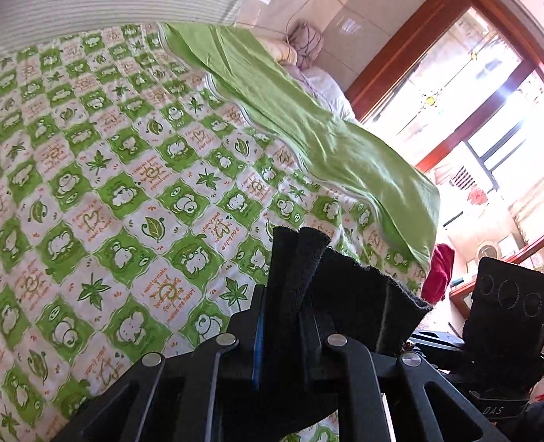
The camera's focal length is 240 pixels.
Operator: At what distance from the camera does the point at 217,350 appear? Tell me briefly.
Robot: Roughly 68 mm from the viewpoint.
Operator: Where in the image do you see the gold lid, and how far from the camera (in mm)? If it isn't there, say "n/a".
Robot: n/a
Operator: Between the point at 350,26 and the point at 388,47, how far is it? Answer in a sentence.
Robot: I'd say 300 mm.
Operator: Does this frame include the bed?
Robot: yes
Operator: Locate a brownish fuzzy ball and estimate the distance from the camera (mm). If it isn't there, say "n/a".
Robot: n/a
